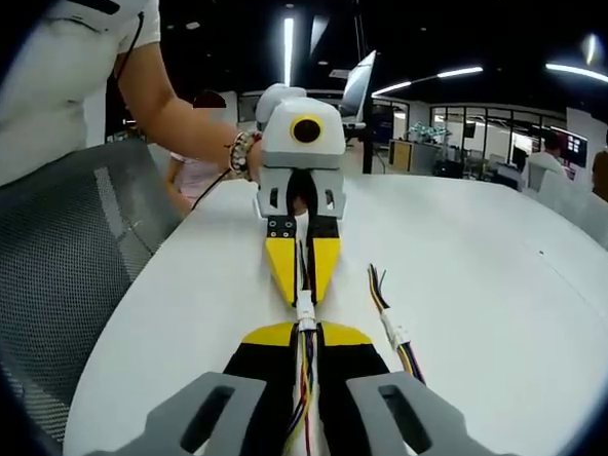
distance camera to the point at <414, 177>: 0.63 metres
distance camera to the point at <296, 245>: 0.16 metres
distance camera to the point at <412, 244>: 0.25 metres
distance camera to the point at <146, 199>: 0.26 metres
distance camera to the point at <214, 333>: 0.14 metres
